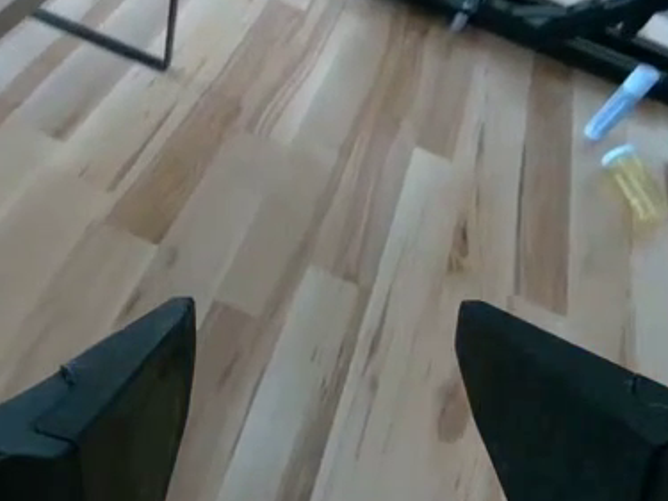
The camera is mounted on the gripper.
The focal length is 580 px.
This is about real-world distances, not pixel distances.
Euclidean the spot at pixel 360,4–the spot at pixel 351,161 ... 21.1 centimeters
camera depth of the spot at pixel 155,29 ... 45.4 centimeters
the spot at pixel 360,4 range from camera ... 55.6 centimeters
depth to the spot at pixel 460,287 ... 39.9 centimeters
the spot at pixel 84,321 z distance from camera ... 30.9 centimeters
